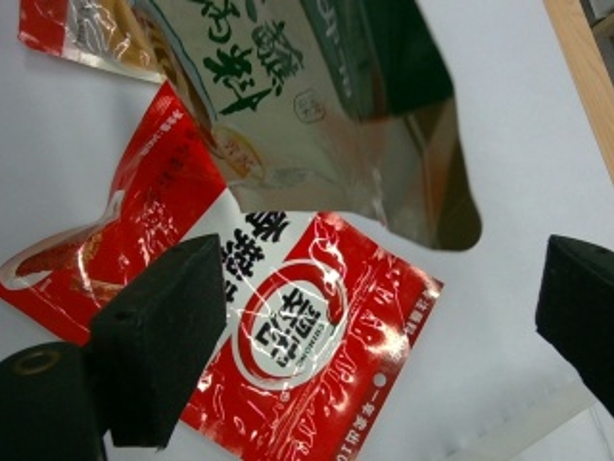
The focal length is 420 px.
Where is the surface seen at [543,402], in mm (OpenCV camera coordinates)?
(183, 133, 306)

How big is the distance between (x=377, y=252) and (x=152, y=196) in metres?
0.147

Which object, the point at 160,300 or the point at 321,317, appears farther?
the point at 321,317

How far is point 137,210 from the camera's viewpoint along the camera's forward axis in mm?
235

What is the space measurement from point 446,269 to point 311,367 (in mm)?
125

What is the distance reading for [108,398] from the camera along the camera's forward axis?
0.069 m

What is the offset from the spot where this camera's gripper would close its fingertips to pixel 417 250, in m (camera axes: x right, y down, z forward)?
(0.063, 0.009, 0.192)

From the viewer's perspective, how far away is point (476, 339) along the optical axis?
0.303 m

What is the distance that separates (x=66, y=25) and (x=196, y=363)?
0.827 feet

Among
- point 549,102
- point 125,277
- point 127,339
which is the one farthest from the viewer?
point 549,102

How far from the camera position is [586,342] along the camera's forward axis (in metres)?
0.077

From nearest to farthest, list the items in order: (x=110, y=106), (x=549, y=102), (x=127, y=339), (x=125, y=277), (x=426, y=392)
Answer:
(x=127, y=339) < (x=125, y=277) < (x=110, y=106) < (x=426, y=392) < (x=549, y=102)

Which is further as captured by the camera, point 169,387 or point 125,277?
point 125,277

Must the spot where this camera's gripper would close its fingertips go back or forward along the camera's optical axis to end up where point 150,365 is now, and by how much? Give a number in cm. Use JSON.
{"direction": "back", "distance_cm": 4.3}

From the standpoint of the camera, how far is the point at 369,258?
0.937 feet

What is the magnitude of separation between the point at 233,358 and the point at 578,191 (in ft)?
1.084

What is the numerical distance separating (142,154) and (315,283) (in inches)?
5.06

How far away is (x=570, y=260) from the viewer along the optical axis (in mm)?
81

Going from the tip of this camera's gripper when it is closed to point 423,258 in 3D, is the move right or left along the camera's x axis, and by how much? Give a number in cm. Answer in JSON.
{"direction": "right", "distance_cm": 6.7}

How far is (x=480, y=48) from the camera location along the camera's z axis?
35.8cm

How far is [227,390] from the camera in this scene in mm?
244

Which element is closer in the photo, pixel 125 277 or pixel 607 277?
pixel 607 277

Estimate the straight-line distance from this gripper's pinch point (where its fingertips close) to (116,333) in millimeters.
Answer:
67

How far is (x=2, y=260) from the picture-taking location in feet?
0.771

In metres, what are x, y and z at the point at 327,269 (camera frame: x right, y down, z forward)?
(0.014, 0.026, 0.278)

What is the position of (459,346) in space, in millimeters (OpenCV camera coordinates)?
(113, 86, 298)

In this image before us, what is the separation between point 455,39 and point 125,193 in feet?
0.969
